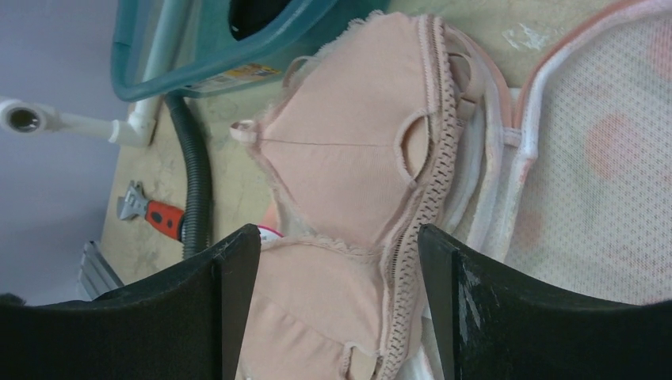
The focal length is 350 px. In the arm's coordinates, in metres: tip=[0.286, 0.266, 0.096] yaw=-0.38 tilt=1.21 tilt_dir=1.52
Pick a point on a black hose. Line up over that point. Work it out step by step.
Black hose: pixel (196, 222)
Going straight down, the gripper lands at: (383, 235)
Gap right in the image ≈ -0.245 m
Gap up in the image ≈ 0.027 m
Image right, in the arm's axes = (cos(yaw), sin(yaw)) = (cos(-0.38), sin(-0.38)) = (0.929, -0.371)
Image up, in the arm's axes = (-sin(yaw), cos(yaw)) = (0.371, 0.929)
Move = gap right × image right + gap up × image up = -0.245 × (0.929, -0.371) + 0.027 × (0.371, 0.929) = (-0.218, 0.116) m
Target = tip + move = (0.286, 0.266) + (-0.218, 0.116) = (0.068, 0.382) m
Length of the move = √((-0.218)² + 0.116²) = 0.247 m
Already lined up (within 0.02 m)? 0.247 ≥ 0.02, so no
